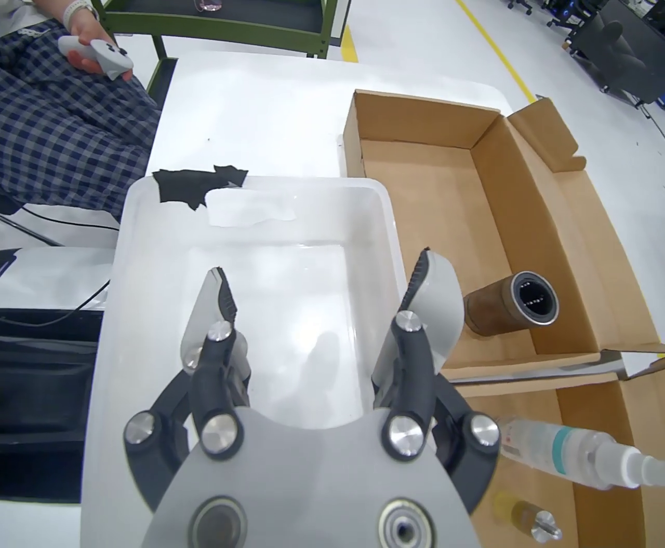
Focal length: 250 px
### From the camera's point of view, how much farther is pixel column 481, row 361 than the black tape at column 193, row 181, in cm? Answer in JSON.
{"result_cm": 7.5}

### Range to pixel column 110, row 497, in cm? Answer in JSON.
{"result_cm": 11.6}

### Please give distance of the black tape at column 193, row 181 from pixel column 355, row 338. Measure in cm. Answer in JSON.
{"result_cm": 20.1}

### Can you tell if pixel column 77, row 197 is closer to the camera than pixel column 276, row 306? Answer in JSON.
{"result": false}

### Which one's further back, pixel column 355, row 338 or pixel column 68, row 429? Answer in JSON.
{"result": "pixel column 68, row 429"}

